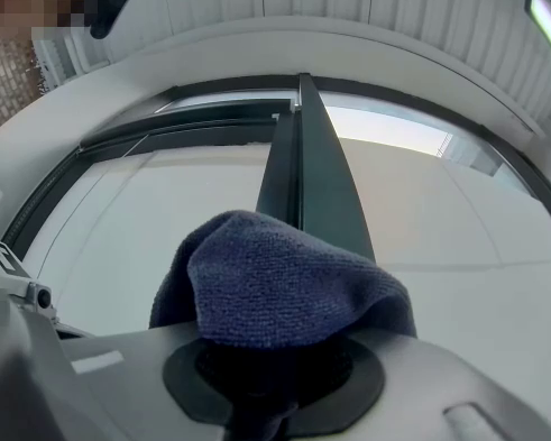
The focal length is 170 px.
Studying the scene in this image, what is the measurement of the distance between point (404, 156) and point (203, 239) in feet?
1.85

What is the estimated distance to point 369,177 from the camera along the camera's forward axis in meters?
0.34

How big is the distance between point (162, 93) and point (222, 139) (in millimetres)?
997

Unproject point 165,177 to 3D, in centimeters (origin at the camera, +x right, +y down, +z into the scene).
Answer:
(-26.6, -10.5, 36.8)

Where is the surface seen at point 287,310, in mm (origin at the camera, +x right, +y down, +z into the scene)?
(5, 34, 59)

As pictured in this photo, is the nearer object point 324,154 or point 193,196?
point 324,154

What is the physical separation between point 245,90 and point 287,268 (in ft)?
4.30

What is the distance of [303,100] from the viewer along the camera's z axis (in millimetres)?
399

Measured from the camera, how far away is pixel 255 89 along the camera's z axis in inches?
38.55

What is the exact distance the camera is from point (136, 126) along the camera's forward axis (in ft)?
1.30

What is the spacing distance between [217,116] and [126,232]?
33.2cm

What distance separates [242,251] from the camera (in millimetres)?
71

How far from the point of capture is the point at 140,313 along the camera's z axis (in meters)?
0.18

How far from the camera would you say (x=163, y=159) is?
42.6cm

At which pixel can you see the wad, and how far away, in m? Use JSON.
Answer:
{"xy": [279, 279], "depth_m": 0.065}

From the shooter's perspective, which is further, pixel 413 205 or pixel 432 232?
pixel 413 205

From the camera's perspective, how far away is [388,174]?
35.1 centimetres

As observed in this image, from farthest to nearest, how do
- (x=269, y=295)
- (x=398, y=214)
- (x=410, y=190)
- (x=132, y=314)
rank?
(x=410, y=190)
(x=398, y=214)
(x=132, y=314)
(x=269, y=295)
